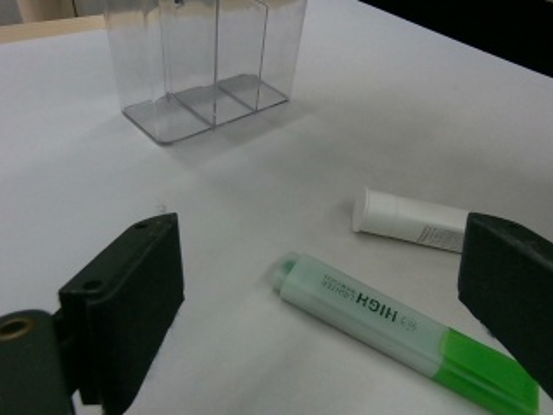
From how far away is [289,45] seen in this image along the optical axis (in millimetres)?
284

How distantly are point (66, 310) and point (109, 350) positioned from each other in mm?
10

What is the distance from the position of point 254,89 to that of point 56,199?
0.154 metres

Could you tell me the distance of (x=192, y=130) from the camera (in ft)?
0.870

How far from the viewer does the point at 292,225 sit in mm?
218

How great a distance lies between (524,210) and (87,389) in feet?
0.926

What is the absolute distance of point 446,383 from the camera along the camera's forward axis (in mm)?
153

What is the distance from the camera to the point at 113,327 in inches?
2.59

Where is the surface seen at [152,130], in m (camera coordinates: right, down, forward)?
(-0.082, -0.051, 0.253)

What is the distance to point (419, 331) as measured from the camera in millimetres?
161

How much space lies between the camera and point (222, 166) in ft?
0.817

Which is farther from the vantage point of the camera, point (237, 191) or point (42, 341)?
point (237, 191)

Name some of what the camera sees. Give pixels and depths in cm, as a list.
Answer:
- holder (211, 59): 23.9 cm
- green highlighter (408, 332): 16.0 cm
- white tube (408, 223): 20.4 cm

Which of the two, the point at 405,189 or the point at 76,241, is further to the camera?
the point at 405,189

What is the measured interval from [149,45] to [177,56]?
16mm

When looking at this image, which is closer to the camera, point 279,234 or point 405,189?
point 279,234

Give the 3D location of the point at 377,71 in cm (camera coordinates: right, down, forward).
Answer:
(10.9, -14.6, 39.8)

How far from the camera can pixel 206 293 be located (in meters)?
0.178
